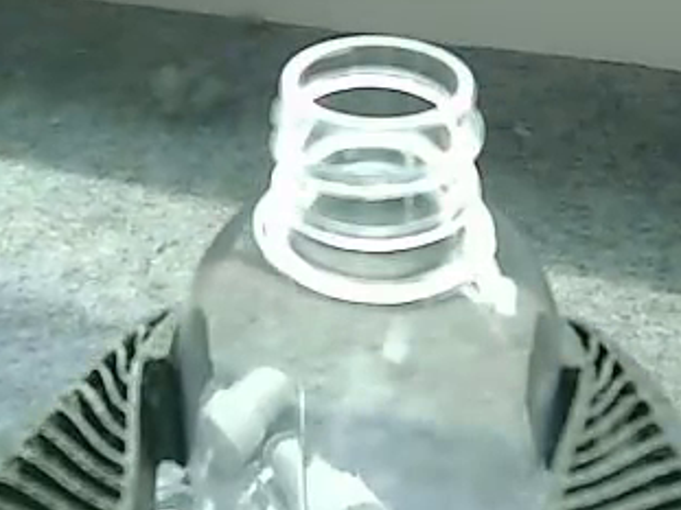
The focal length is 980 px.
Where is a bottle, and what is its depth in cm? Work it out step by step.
Pixel: (377, 351)
Endpoints: (180, 353), (576, 353)
Apparent size = 576 - 180 = 396 px
Actual size: about 4.6 cm
Distance from the camera = focal length * actual size / apparent size = 980 * 4.6 / 396 = 11.4 cm
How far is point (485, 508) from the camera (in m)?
0.114
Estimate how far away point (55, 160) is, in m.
0.421
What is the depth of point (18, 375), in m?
0.316
